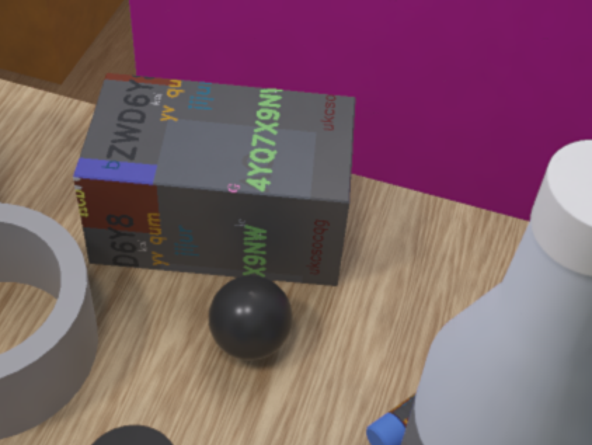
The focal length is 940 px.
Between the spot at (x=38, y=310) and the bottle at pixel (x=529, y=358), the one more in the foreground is the bottle at pixel (x=529, y=358).
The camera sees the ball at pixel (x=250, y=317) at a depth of 42.7 centimeters.
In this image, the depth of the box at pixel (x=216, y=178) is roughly 43.8 centimeters.
